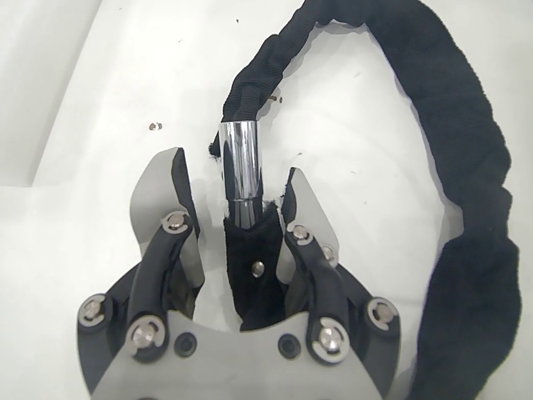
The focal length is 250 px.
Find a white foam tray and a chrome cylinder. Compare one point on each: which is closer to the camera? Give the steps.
White foam tray: pixel (14, 1), depth ≈ 18.8 cm
Chrome cylinder: pixel (238, 136), depth ≈ 10.6 cm
Depths: 10.6 < 18.8
Closer to the camera: chrome cylinder
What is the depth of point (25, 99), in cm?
15.7
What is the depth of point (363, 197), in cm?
13.1
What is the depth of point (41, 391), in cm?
11.9
